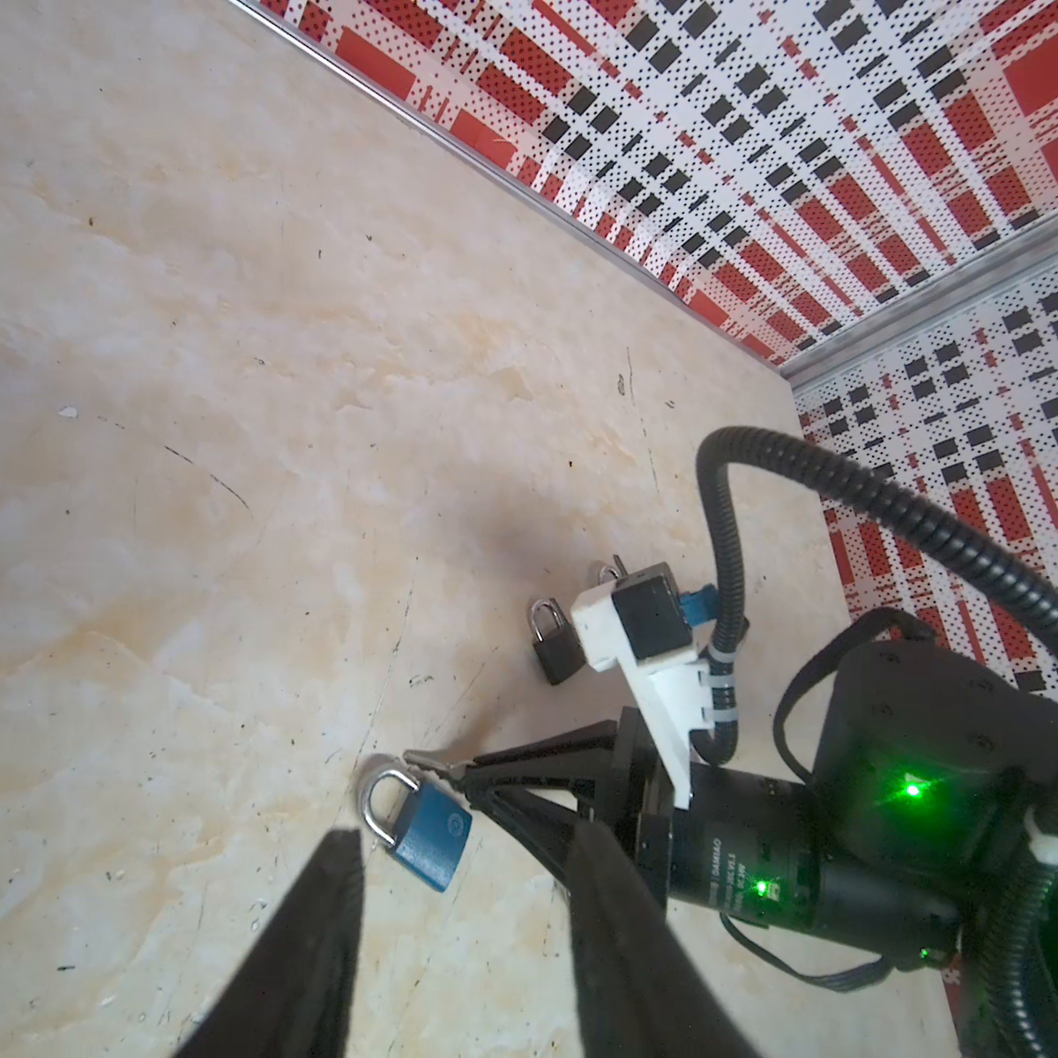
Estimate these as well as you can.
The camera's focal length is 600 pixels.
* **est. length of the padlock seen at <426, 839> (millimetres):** 60
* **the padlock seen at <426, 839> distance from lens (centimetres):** 29.3
